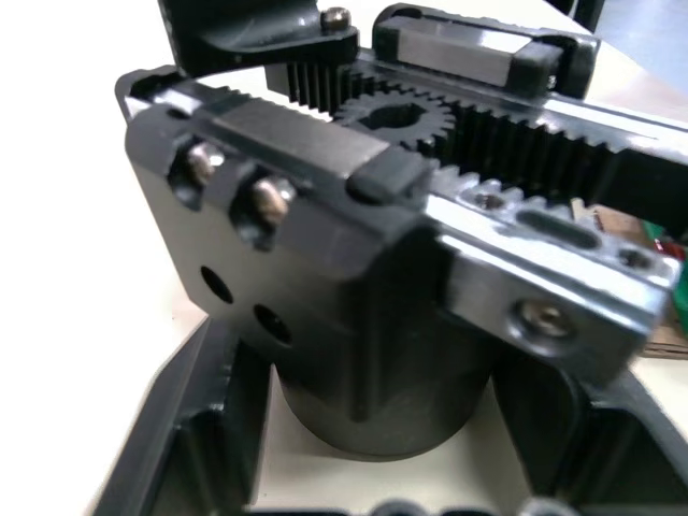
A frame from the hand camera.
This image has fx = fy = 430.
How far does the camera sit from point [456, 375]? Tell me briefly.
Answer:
Its depth is about 6.6 centimeters.
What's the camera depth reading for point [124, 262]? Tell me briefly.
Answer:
Estimated at 11.7 centimeters.
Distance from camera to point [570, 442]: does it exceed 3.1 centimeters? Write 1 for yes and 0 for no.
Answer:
1
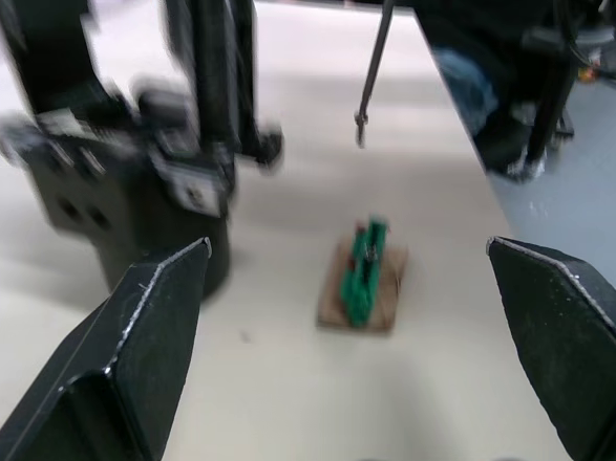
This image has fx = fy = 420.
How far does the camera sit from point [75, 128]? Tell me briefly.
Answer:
Its depth is about 13.1 centimeters.
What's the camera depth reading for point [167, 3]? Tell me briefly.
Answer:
Estimated at 10.3 centimeters.
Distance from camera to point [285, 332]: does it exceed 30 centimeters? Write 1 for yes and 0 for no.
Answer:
0
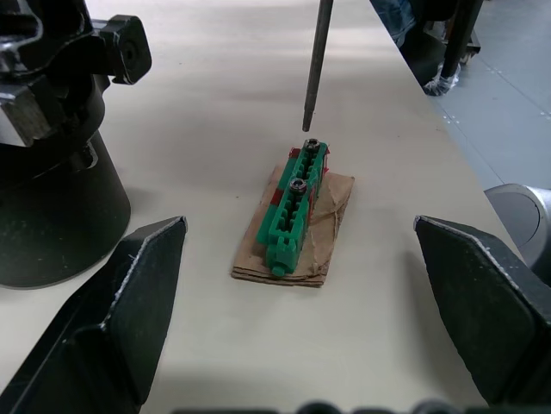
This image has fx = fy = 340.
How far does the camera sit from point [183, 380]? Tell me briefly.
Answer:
Its depth is about 7.9 centimeters.
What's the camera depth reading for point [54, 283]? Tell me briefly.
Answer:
Estimated at 9.9 centimeters.
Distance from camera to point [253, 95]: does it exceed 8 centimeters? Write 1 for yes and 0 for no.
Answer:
1
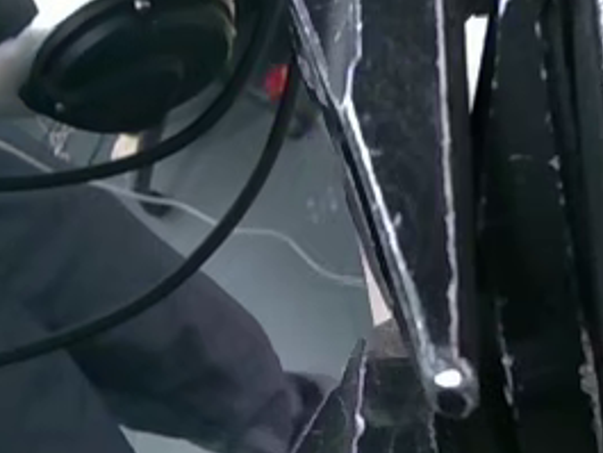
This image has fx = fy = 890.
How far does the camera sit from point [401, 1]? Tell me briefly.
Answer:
Its depth is about 7.5 centimeters.
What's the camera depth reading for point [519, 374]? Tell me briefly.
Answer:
Estimated at 7.0 centimeters.
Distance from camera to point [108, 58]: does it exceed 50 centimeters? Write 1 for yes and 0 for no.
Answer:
0
